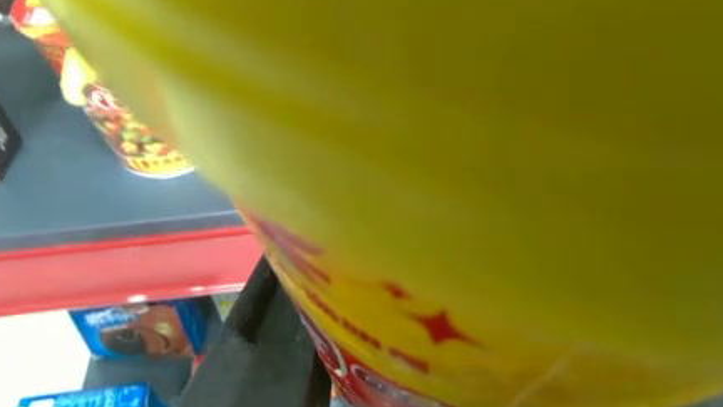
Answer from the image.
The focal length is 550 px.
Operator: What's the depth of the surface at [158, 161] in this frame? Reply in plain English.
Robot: That's 34.2 centimeters.
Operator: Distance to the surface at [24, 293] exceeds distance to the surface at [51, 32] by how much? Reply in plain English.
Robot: Looks like 6.0 centimeters.
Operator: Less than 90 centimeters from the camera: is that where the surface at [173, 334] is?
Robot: Yes.
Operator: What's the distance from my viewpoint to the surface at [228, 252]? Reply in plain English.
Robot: Around 33.1 centimeters.
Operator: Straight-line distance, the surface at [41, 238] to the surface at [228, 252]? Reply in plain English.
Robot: approx 10.5 centimeters
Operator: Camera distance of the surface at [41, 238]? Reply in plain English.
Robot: Roughly 33.0 centimeters from the viewpoint.
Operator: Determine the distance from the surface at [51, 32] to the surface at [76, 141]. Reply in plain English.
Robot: Roughly 11.8 centimeters in a straight line.
